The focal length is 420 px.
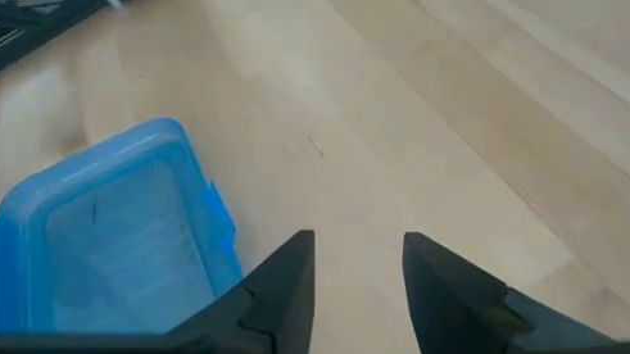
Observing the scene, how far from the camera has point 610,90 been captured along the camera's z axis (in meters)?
0.230

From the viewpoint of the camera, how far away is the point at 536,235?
0.200 m

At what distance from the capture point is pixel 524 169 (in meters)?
0.221

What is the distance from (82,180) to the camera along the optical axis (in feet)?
1.030

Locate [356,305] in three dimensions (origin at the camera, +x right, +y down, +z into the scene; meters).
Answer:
(0.021, 0.067, 0.211)

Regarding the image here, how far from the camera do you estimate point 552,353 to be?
0.164 feet

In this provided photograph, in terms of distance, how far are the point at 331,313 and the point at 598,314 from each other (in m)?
0.122

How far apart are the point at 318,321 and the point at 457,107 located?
154 millimetres

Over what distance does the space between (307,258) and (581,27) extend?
267 millimetres

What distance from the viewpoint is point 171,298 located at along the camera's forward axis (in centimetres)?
24.9

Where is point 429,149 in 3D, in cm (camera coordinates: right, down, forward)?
(6.9, -1.7, 24.8)

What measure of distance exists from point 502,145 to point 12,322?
0.311 meters

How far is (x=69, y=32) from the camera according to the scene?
0.494 m

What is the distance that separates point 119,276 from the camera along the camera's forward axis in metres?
0.271

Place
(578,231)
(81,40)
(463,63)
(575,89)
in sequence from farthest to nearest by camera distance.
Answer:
(81,40), (463,63), (575,89), (578,231)

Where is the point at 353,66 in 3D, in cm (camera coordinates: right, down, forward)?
(2.9, -8.2, 30.8)

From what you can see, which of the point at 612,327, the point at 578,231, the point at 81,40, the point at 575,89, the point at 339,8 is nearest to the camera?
the point at 612,327

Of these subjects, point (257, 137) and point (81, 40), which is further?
point (81, 40)

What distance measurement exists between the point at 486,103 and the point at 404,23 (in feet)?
0.335

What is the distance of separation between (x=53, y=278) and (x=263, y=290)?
11.11 inches

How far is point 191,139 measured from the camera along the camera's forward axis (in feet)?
1.059

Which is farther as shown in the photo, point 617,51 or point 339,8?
point 339,8

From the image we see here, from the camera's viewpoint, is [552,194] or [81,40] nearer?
[552,194]
